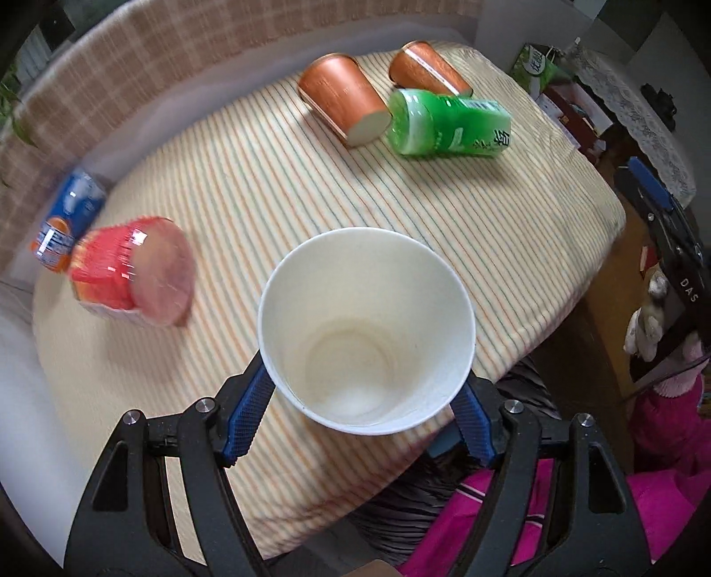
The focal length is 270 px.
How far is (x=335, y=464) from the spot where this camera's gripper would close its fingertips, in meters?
0.116

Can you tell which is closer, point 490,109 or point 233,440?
point 233,440

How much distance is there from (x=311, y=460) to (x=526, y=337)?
20.8 cm

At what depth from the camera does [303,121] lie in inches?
10.06

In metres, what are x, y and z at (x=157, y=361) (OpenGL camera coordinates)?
(-0.174, -0.070, -0.186)

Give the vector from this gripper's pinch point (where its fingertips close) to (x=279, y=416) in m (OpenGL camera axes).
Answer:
(-0.058, -0.067, -0.053)

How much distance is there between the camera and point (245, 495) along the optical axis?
161mm

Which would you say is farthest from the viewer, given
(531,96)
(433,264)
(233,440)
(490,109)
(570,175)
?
(531,96)

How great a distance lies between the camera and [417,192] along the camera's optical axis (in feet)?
0.778

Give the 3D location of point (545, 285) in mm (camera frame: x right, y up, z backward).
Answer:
(184, -4, -221)

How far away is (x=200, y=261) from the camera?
21.1cm

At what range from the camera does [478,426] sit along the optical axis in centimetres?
6.8

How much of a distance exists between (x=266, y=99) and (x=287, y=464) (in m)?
0.378

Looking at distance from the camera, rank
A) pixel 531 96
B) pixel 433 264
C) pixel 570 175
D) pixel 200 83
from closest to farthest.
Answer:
pixel 433 264 < pixel 200 83 < pixel 570 175 < pixel 531 96

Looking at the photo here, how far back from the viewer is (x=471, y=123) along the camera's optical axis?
202 millimetres

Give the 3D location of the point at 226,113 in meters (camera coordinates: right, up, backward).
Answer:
(-0.157, 0.203, -0.258)

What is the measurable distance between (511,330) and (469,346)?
15.8 centimetres

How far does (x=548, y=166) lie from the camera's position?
258 mm

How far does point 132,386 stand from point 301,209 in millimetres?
233

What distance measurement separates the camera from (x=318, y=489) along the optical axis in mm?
168

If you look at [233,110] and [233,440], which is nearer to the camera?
[233,440]

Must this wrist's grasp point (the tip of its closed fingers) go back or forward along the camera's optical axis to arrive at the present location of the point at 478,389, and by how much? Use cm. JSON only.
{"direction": "back", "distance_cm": 5.1}

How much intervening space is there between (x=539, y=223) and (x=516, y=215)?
1.26 inches

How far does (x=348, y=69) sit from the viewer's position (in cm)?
19.9

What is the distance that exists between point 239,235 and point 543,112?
1.515ft

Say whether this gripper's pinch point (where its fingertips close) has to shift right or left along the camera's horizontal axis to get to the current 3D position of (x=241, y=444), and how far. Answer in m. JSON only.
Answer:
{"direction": "left", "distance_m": 0.035}
